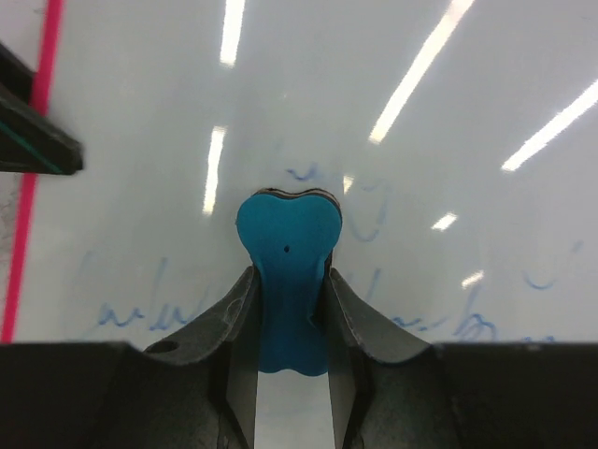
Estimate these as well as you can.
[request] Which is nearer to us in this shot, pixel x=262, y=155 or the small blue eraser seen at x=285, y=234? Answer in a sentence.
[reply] Checking pixel x=262, y=155 against the small blue eraser seen at x=285, y=234, the one with less depth is the small blue eraser seen at x=285, y=234.
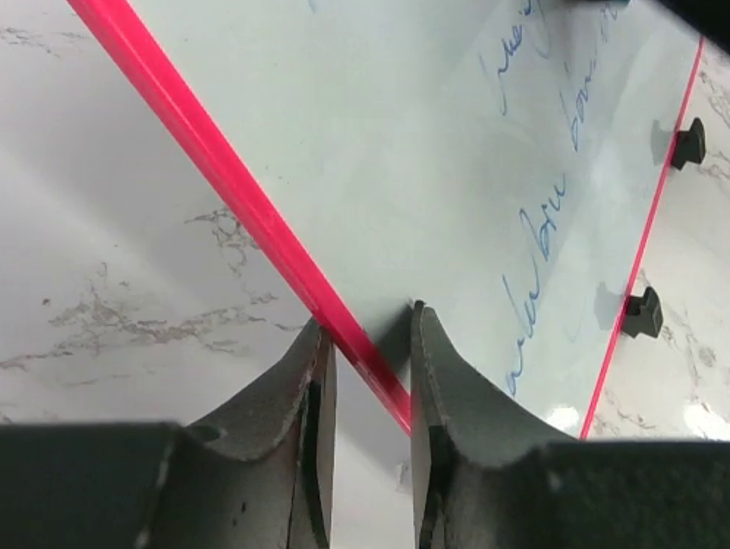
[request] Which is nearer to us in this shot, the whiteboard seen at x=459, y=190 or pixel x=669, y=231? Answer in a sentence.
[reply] Checking the whiteboard seen at x=459, y=190 against pixel x=669, y=231, the one with less depth is the whiteboard seen at x=459, y=190.
